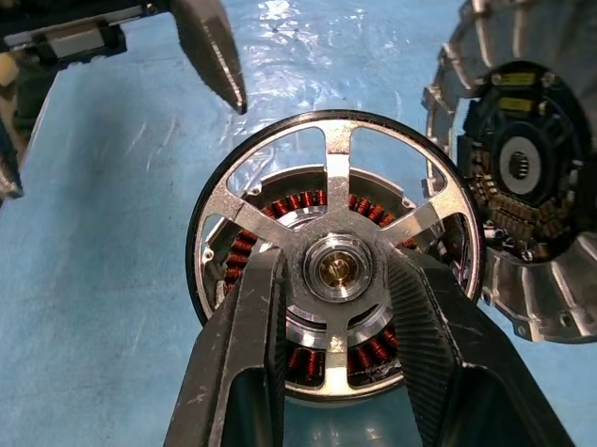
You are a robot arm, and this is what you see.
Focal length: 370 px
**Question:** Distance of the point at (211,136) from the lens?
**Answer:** ~227 mm

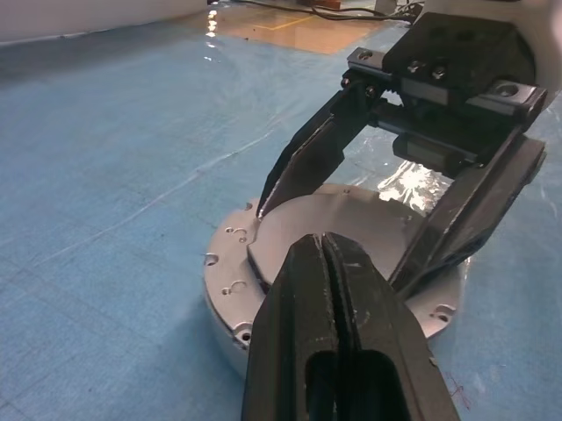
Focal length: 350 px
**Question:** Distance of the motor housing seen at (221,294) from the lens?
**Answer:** ~114 mm

